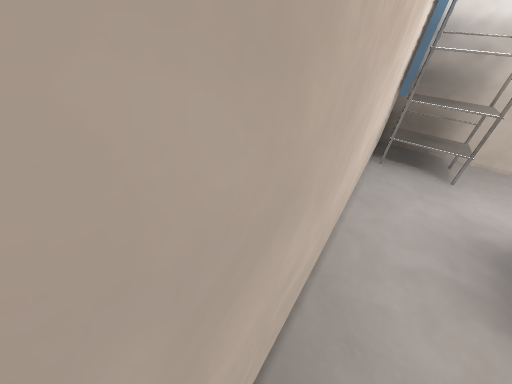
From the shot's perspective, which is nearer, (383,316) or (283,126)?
(283,126)

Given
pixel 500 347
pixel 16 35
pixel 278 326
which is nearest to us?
pixel 16 35

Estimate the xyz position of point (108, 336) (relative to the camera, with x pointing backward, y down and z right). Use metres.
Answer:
(-0.132, 0.086, -0.088)

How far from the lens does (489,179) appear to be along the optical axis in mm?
2825

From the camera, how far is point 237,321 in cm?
37.0

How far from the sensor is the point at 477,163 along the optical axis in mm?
3079

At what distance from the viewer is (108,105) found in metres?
0.086

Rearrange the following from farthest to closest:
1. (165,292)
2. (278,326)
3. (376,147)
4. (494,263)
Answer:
1. (376,147)
2. (494,263)
3. (278,326)
4. (165,292)

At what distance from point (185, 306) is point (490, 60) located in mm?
4038

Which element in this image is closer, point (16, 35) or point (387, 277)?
point (16, 35)

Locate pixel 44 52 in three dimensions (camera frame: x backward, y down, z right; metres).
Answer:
(-0.066, -0.042, -0.063)

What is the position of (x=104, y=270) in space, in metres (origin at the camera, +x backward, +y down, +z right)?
(-0.112, 0.040, -0.077)

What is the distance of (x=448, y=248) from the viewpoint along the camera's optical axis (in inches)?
70.59

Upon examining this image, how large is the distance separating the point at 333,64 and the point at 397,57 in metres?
0.977

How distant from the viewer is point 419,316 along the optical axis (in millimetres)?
1324

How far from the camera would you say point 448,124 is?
3.057m

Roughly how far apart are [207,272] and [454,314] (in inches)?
71.83

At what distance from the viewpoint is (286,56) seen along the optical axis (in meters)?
0.183

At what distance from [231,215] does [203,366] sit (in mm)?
246

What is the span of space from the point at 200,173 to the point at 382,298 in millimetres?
1654

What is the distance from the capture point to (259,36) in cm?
14.5

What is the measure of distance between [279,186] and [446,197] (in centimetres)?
293.8

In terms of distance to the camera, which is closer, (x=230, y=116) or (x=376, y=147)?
(x=230, y=116)
